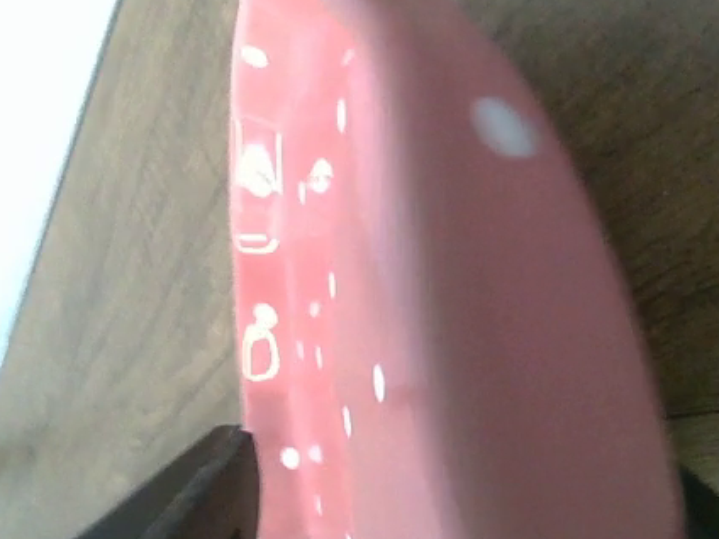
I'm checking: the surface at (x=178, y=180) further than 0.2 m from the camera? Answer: yes
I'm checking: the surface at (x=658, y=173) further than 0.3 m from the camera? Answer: no
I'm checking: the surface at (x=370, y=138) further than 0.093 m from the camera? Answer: no
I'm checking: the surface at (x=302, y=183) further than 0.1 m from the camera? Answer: yes
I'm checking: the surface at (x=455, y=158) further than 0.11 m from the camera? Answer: no
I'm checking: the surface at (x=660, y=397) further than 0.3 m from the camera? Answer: no
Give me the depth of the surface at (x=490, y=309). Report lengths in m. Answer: approx. 0.066 m
